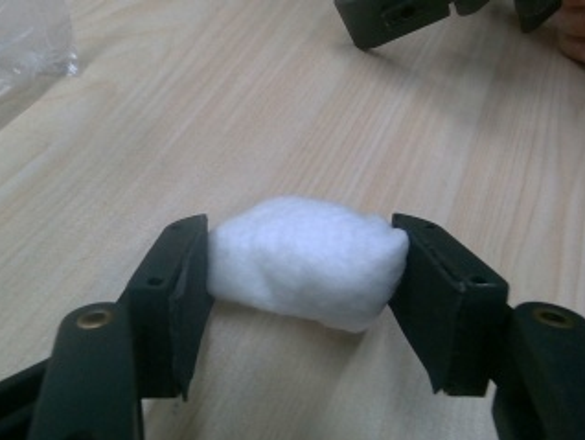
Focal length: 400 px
the white cotton ball long side	4 centimetres
gripper opening for the white cotton ball	3 centimetres
viewer distance to the white cotton ball	8 centimetres
